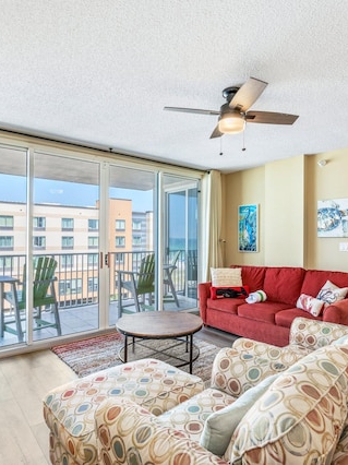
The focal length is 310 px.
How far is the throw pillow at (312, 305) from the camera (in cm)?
336.5
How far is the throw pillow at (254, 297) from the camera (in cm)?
389.6
